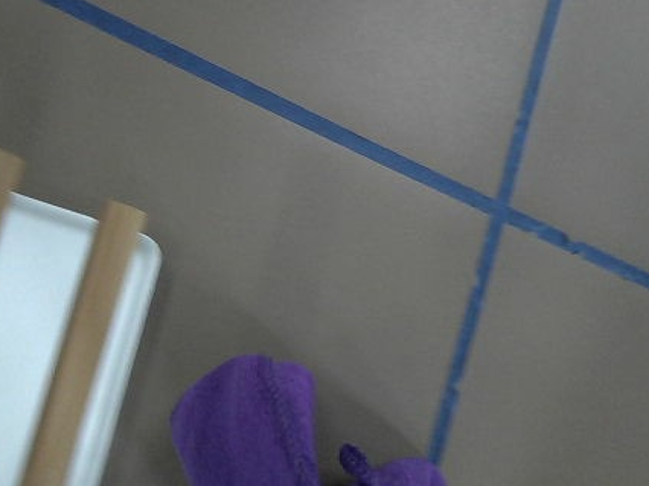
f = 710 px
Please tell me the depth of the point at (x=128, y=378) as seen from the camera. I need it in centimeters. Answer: 33.5 centimeters
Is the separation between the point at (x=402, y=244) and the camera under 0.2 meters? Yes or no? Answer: No
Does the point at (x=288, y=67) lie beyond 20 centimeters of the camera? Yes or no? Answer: Yes
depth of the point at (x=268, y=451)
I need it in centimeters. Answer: 28.2 centimeters
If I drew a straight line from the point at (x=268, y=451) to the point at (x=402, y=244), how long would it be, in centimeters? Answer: 15.0 centimeters
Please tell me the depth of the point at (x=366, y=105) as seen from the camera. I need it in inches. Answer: 15.3 inches
